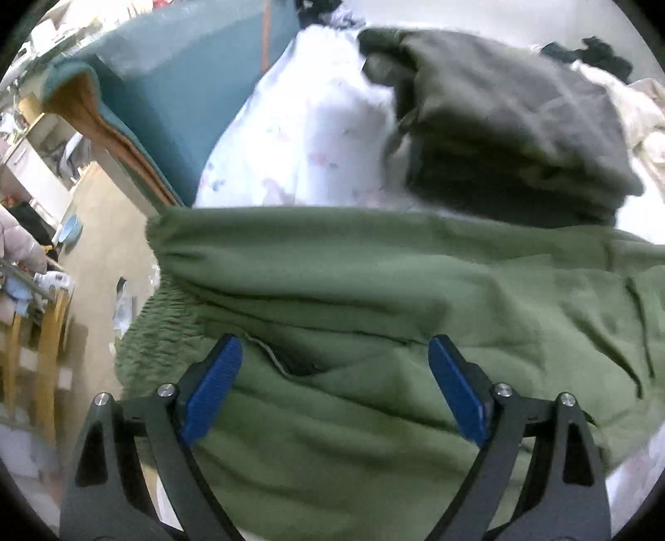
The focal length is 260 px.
Based on this photo, what's the distance between the teal headboard @ x=179, y=92 and the white floral bedsheet @ x=299, y=137?
The distance is about 131 mm.
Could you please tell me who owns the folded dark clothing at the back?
Sorry, the photo can't show that.
Looking at this photo, what's the depth of the white floral bedsheet @ x=299, y=137?
The depth is 237 mm.
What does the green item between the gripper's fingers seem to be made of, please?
It seems to be fabric.
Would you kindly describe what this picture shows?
A gripper with two blue-padded fingers is over a green garment on a bed with a white floral sheet, with folded dark clothing behind it and a cluttered room to the left.
